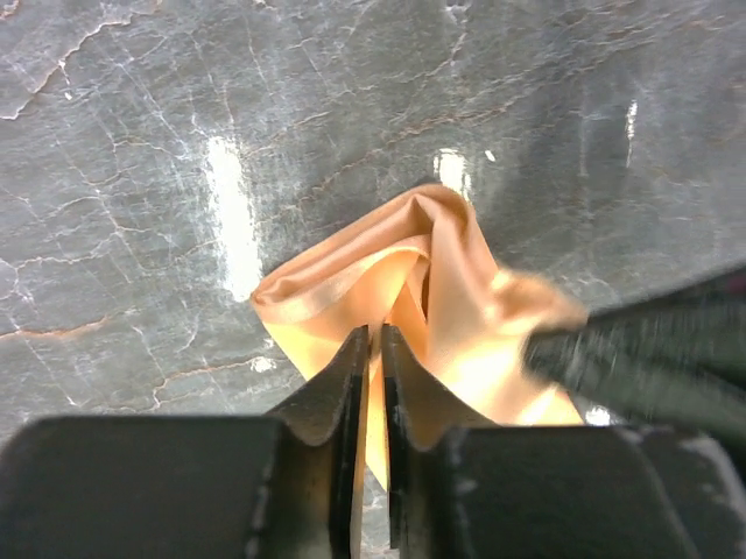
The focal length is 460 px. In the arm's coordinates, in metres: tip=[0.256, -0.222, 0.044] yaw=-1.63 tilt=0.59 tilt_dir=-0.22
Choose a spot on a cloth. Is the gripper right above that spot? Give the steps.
Cloth: pixel (413, 267)
Going straight down, the gripper lands at: (371, 324)
Gap right in the picture ≈ 0.015 m
Gap up in the picture ≈ 0.019 m
Picture right, in the arm's axes = (cos(yaw), sin(yaw)) = (cos(-1.63), sin(-1.63)) = (-0.059, -0.998)
Picture up, in the arm's axes = (-sin(yaw), cos(yaw)) = (0.998, -0.059)
Move = gap right × picture right + gap up × picture up = 0.015 × (-0.059, -0.998) + 0.019 × (0.998, -0.059) = (0.018, -0.016) m
New position = tip + move = (0.256, -0.222) + (0.018, -0.016) = (0.274, -0.238) m
Distance to move = √(0.018² + (-0.016)²) = 0.024 m
Lined up (within 0.02 m)? 0.024 ≥ 0.02, so no
